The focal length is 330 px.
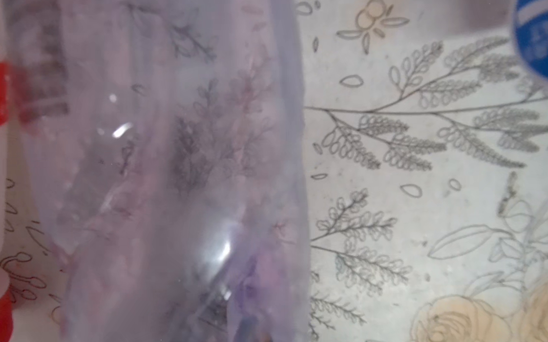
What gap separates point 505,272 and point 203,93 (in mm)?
112

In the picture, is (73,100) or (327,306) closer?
(73,100)

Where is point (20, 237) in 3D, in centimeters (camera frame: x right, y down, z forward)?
(-8.0, 1.9, 9.1)

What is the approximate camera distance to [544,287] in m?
0.12

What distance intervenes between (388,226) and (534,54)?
0.171 ft

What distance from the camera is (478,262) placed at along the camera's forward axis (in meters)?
0.12

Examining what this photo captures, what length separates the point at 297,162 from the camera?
0.10 m

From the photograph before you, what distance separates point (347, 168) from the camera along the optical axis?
0.11 meters

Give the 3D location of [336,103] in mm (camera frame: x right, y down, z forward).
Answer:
(17, -18, 104)

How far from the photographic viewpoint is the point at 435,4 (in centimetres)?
10.6

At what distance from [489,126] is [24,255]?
0.489 ft

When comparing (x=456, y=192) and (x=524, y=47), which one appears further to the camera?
(x=456, y=192)

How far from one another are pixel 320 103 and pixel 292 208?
0.03 m

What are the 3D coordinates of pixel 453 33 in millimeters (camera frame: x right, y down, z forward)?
(49, -36, 108)

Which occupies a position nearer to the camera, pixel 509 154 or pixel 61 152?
pixel 61 152

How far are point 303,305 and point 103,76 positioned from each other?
3.63 inches

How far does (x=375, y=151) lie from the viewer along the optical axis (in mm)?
108

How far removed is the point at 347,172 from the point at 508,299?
0.07m

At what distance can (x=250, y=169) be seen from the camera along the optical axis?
10.1 centimetres

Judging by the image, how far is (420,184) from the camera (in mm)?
112

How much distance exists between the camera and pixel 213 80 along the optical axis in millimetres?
97
